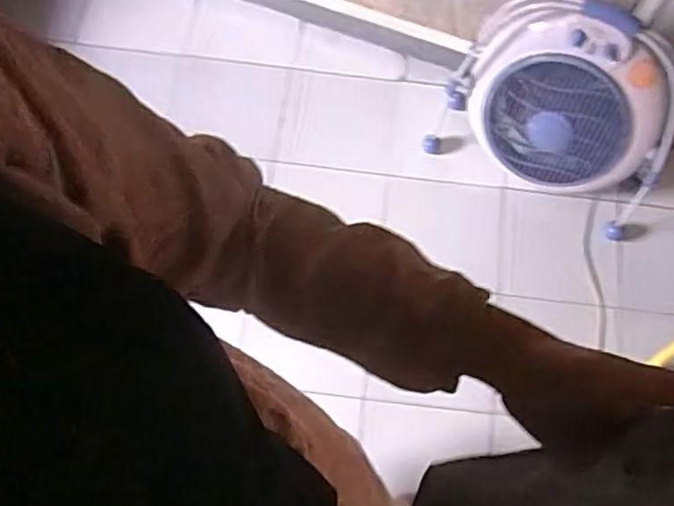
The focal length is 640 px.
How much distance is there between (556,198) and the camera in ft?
5.779

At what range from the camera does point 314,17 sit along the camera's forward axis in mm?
2070

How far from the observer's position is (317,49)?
2150mm

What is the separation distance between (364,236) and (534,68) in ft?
4.103

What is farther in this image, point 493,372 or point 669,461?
point 493,372

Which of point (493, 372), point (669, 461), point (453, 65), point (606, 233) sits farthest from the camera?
point (453, 65)

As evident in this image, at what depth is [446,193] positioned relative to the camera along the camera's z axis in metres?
1.852

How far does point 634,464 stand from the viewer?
30.1 cm

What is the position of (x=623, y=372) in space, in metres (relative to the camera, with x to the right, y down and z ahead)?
(0.147, 0.062, 0.318)

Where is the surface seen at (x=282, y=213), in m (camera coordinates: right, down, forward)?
(-0.034, -0.022, 0.420)

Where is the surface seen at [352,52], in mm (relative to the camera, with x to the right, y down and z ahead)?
(54, -601, 2104)

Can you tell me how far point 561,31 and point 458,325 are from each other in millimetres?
1257

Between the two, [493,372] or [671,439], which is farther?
[493,372]

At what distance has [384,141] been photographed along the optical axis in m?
1.889

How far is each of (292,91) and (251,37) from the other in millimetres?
354

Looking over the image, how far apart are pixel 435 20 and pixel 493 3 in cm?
17.8

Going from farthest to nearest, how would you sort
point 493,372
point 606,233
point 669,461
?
point 606,233
point 493,372
point 669,461

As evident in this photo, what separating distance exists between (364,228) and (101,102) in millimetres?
175

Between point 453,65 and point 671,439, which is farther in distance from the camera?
point 453,65

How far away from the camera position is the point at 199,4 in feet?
7.234

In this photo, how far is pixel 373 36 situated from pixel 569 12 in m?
0.720

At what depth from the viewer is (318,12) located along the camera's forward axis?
2050 millimetres

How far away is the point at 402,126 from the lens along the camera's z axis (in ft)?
6.147
